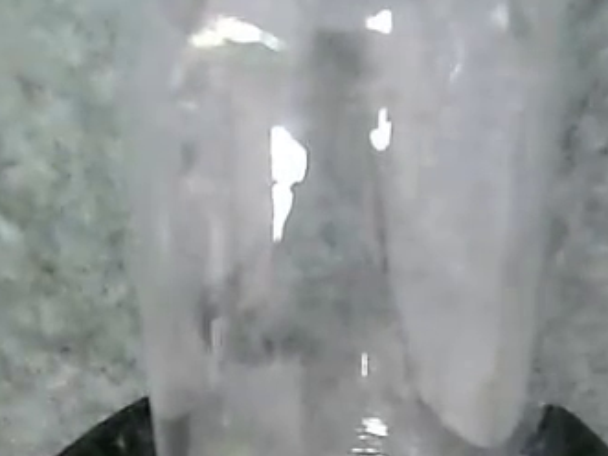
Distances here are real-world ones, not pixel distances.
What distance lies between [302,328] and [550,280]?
0.035 meters

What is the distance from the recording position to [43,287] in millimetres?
116

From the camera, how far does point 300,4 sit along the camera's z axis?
0.097 m

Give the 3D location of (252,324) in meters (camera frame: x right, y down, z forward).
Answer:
(-0.007, 0.013, 0.110)

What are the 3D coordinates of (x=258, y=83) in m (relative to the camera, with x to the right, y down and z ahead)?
(-0.005, -0.017, 0.100)

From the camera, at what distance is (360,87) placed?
0.100m

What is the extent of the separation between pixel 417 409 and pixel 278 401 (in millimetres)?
20

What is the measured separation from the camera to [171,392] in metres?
0.115

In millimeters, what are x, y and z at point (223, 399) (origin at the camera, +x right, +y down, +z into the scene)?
(-11, 24, 115)

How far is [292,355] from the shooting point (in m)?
0.112

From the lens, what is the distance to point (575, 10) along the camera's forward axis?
4.11 inches

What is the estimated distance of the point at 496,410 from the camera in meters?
0.117

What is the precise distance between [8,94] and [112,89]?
1.4 cm

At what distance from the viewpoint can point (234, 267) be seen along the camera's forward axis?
0.108 metres

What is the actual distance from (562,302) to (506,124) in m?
0.030

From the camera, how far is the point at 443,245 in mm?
107
